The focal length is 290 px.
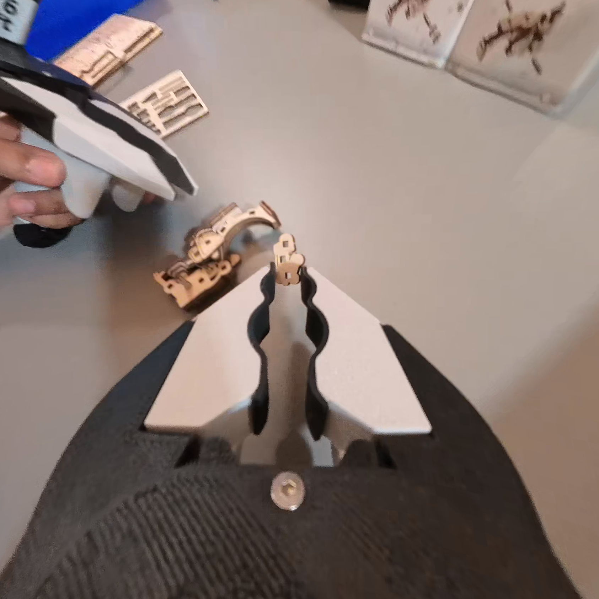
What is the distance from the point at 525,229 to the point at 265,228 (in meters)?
0.159

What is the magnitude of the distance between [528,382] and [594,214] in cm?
10.5

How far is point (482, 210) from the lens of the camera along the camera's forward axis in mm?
178

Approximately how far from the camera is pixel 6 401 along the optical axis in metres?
0.191

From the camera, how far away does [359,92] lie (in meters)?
0.236

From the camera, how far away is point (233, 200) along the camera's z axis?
0.719ft

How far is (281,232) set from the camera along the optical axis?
200mm

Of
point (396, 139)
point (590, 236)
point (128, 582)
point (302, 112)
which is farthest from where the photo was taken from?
point (302, 112)

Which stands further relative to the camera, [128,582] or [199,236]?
[199,236]

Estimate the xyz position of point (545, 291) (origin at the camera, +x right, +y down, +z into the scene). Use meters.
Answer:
(0.128, -0.005, 0.155)

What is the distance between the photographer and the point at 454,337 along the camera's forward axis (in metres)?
0.155

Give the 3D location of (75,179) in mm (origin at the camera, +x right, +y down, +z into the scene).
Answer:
(-135, -72, 165)

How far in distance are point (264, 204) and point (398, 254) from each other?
9.0 cm

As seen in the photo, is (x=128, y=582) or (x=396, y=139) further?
(x=396, y=139)

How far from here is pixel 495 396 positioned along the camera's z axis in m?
0.142

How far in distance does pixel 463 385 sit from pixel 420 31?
0.267m

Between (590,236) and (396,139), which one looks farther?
(396,139)

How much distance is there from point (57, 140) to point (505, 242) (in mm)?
251

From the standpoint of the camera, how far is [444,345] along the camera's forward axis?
0.154m

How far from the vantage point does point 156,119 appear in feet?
0.894

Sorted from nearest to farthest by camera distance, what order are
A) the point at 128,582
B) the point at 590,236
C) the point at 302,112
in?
the point at 128,582 < the point at 590,236 < the point at 302,112

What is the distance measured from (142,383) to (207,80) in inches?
13.04

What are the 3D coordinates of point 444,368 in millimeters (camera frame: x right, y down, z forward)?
(74, 34, 150)
